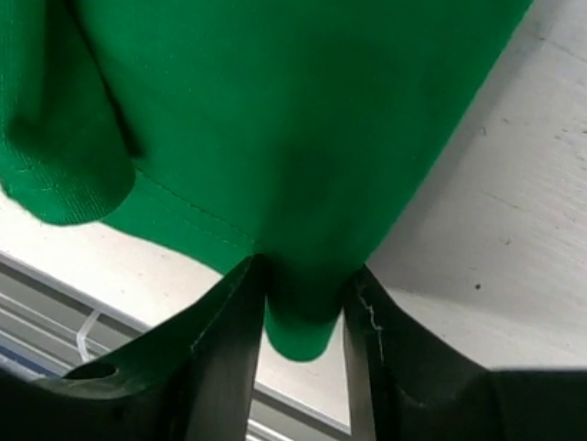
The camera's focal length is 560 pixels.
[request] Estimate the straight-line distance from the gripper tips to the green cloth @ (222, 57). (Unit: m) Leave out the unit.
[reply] 0.061
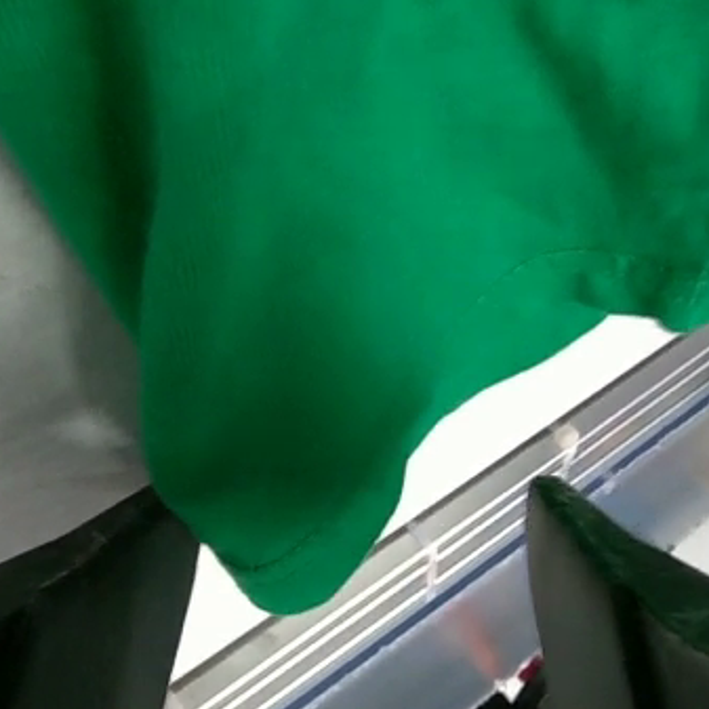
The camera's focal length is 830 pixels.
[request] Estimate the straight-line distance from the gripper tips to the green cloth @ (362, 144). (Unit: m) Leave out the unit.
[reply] 0.069
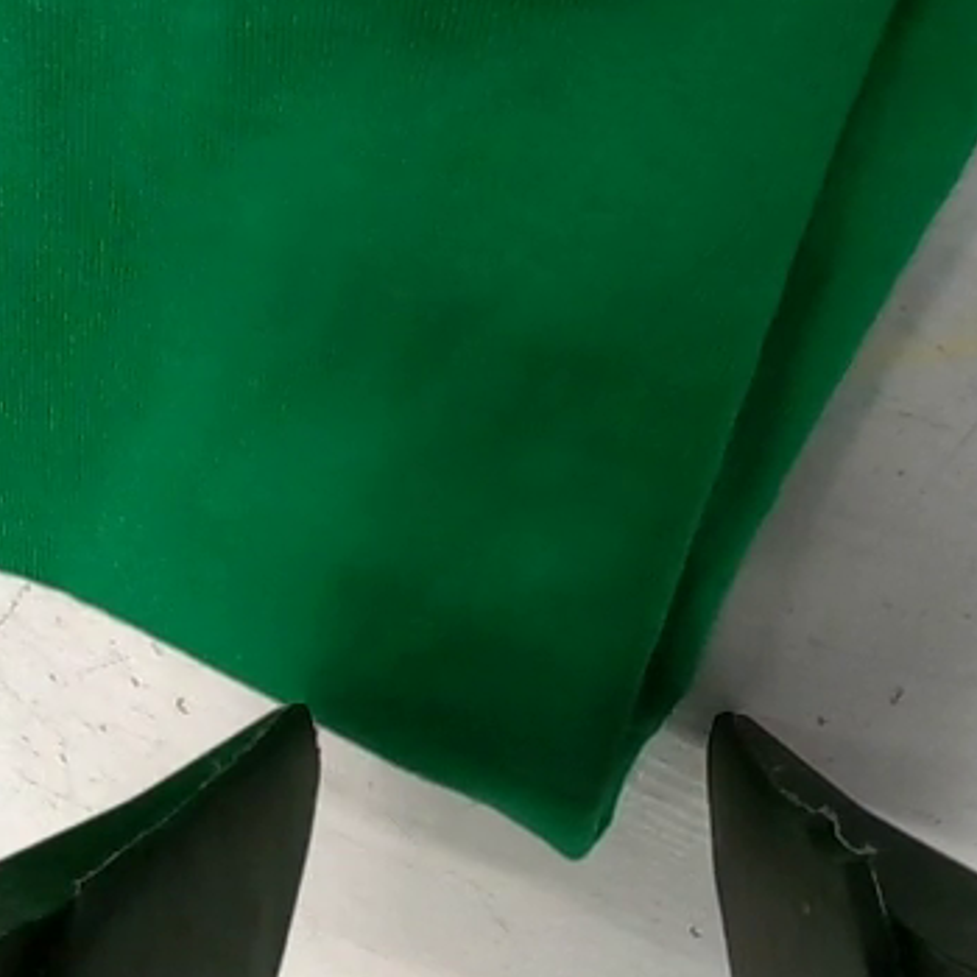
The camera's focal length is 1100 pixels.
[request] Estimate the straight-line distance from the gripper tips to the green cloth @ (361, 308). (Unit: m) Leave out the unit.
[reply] 0.061
